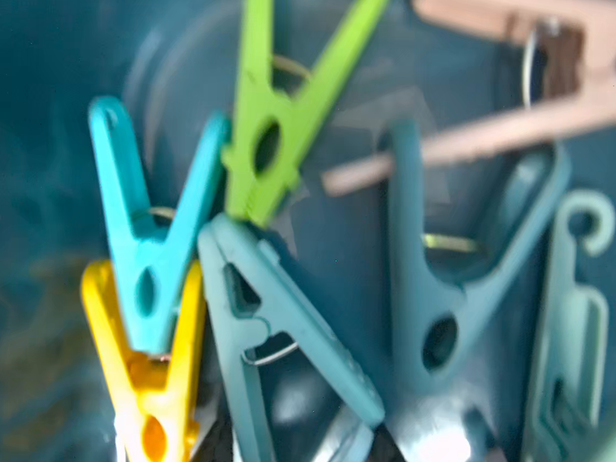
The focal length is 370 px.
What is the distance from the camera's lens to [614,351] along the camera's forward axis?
0.088m

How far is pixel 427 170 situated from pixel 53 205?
82 millimetres

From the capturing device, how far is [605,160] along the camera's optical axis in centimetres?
8.2

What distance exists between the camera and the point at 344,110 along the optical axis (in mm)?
84

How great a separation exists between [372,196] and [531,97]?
0.039 m

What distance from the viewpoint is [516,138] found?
75 millimetres

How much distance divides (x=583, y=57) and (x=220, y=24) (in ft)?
0.245

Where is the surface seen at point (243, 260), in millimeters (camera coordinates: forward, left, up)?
(75, 13, -6)

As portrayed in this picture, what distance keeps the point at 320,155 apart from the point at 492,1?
0.044m

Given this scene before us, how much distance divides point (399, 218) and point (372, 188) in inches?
0.47

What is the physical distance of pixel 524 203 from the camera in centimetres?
8.0

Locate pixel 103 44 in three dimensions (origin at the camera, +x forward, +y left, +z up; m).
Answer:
(0.075, 0.043, 0.036)

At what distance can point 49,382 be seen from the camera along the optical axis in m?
0.083

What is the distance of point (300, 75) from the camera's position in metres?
0.083

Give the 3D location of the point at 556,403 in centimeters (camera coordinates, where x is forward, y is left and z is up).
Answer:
(8.7, -5.7, -3.7)

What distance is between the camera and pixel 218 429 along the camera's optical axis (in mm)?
87

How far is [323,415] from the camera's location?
3.59 inches

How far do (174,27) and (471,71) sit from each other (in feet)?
0.217
